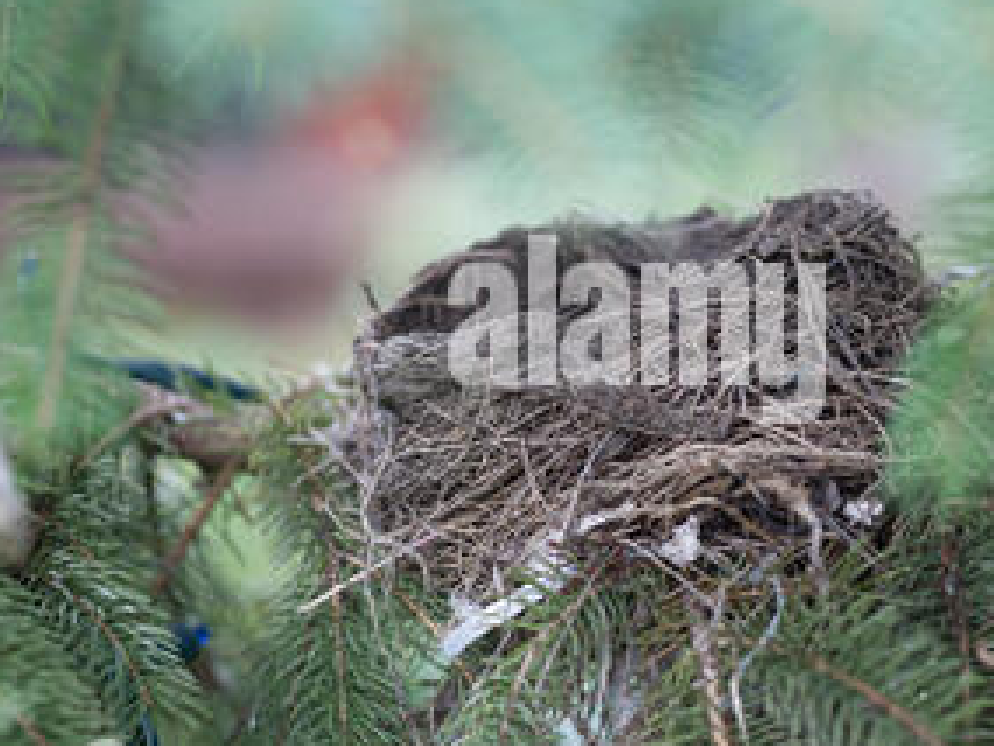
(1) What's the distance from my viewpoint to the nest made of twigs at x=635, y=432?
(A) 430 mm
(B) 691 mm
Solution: A
